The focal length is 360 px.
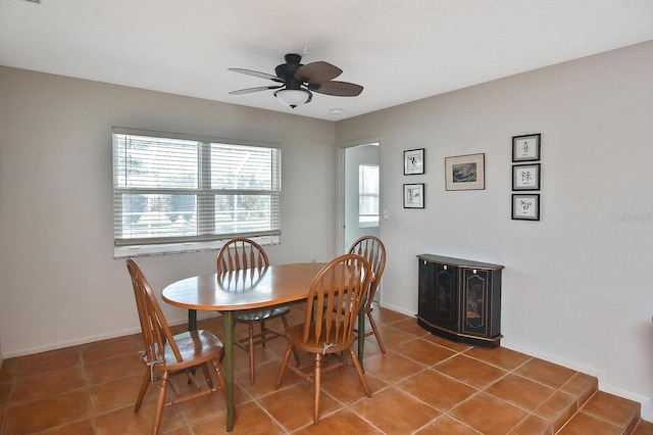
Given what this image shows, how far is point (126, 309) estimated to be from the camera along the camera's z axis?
3.49 metres

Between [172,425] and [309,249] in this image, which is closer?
[172,425]

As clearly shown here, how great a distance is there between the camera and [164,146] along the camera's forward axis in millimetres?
3629

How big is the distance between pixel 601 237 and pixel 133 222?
4.01 metres

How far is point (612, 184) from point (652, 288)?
757 millimetres

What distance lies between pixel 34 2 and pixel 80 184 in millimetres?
1676

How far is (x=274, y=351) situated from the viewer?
122 inches

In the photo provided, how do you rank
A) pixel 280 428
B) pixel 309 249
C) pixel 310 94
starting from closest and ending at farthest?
pixel 280 428 < pixel 310 94 < pixel 309 249

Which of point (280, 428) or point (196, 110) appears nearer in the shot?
point (280, 428)

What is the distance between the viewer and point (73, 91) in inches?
125

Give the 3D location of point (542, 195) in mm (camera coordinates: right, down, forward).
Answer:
(1794, -182, 2977)

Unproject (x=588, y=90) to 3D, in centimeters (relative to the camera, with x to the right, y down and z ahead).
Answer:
(198, -96, 271)

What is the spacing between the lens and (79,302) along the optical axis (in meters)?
3.27

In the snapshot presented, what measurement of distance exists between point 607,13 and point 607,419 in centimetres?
249

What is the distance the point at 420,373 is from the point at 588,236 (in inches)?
65.0

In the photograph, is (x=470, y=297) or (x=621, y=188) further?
(x=470, y=297)

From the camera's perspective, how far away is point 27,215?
3021mm

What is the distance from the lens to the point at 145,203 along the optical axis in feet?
11.6

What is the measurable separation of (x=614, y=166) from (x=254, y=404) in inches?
119

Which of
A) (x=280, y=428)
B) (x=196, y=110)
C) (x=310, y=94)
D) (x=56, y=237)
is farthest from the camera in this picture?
(x=196, y=110)

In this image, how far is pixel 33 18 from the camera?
7.04 ft

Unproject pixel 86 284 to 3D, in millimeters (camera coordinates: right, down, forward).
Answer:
(-2214, 616, 3299)

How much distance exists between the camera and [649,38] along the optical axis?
239cm
